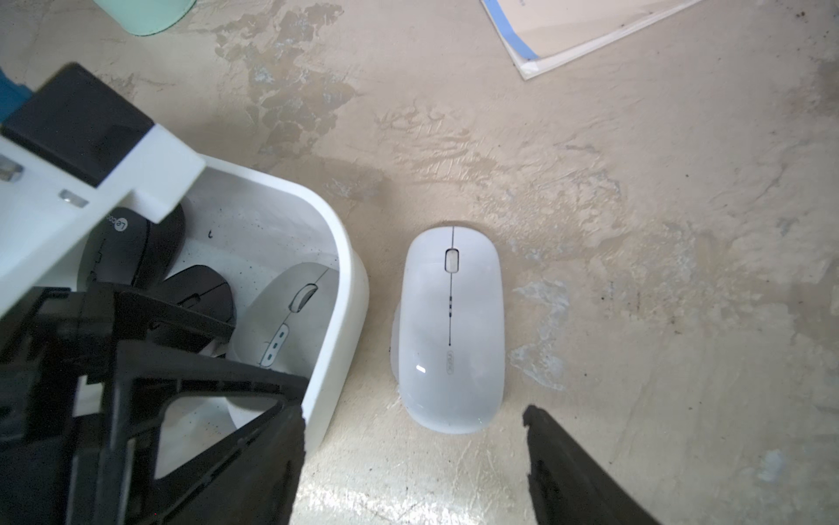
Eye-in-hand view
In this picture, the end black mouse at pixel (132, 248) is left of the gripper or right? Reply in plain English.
Relative to my fingers, the end black mouse at pixel (132, 248) is on my left.
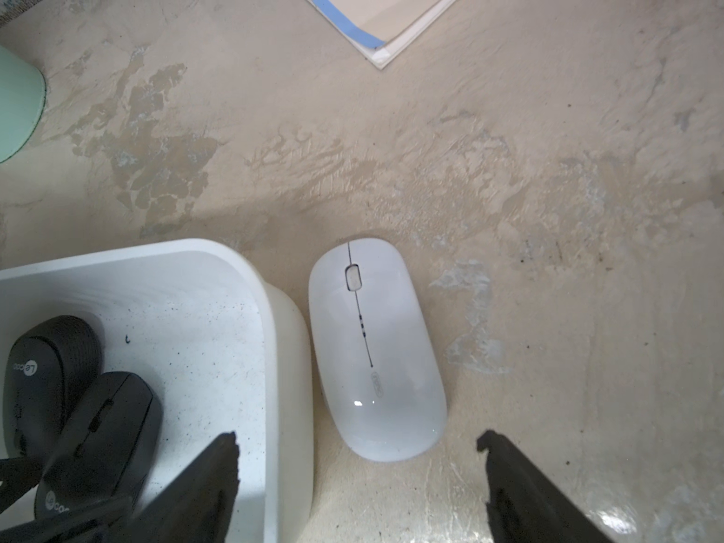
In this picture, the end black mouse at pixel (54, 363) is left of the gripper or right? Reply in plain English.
Relative to my fingers, the end black mouse at pixel (54, 363) is on my left.
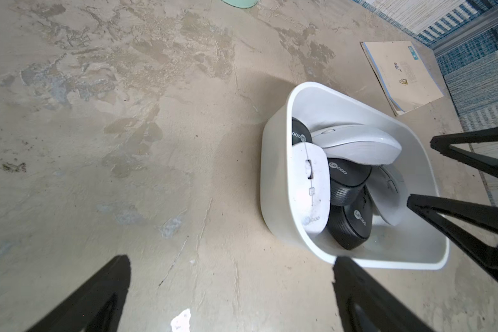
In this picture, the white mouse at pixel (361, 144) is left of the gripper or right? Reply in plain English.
Relative to my fingers, the white mouse at pixel (361, 144) is on my right.
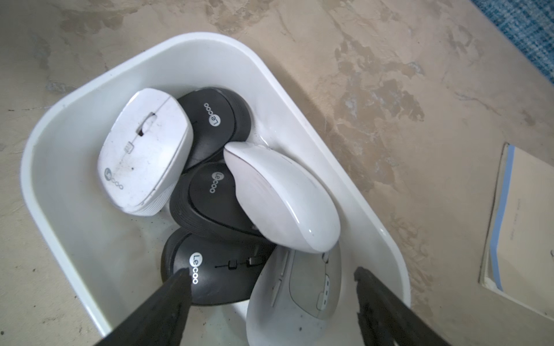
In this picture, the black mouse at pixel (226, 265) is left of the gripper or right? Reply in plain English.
Relative to my fingers, the black mouse at pixel (226, 265) is on my left.
